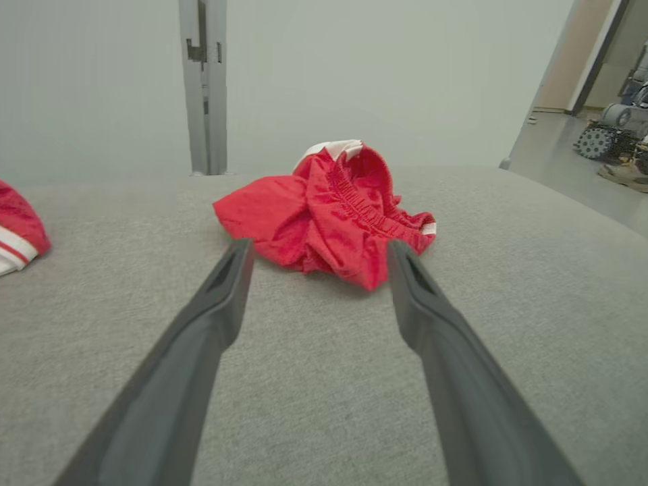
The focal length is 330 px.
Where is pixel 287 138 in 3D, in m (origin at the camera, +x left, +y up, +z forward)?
(0.086, 0.248, 0.768)

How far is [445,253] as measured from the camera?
1.098 ft

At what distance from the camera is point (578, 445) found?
206 millimetres

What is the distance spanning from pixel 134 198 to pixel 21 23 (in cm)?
42.9

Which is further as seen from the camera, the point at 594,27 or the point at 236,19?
the point at 594,27

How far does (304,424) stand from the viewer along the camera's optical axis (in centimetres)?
18.3

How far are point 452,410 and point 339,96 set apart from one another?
79.2 centimetres

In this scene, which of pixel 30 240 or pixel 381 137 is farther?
pixel 381 137

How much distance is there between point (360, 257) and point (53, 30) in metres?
0.64

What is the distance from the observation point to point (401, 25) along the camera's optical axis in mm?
730

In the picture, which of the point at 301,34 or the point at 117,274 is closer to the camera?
the point at 117,274

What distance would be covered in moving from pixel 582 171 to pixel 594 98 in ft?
7.09

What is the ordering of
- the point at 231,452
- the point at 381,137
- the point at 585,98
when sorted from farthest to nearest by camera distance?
the point at 585,98 → the point at 381,137 → the point at 231,452

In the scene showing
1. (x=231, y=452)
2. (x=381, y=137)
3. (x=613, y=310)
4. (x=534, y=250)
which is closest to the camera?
(x=231, y=452)

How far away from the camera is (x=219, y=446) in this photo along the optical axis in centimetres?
16.7

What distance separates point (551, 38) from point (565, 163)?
1.78 metres

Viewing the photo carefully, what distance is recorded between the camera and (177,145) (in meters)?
0.68

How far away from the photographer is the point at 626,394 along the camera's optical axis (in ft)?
0.79

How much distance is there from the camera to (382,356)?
0.23 meters

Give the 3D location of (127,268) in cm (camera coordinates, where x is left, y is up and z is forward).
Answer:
(15.4, -2.1, 25.1)

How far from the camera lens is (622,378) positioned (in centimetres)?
25.1

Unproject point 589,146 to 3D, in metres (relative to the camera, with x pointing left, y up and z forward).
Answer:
(-1.950, 0.707, 2.432)

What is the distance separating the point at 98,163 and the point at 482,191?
2.331 ft
